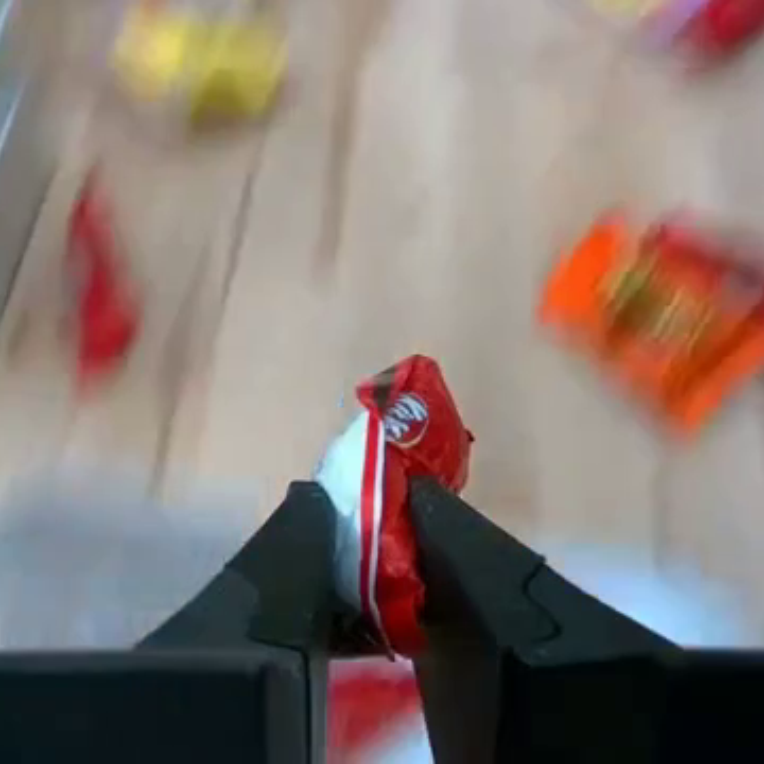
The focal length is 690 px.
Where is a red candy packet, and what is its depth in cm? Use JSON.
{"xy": [404, 442], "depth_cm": 10.7}
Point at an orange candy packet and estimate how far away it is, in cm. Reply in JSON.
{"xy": [671, 327], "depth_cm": 26.7}
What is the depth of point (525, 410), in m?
0.275
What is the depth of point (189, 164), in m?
0.325
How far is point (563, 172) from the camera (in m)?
0.327
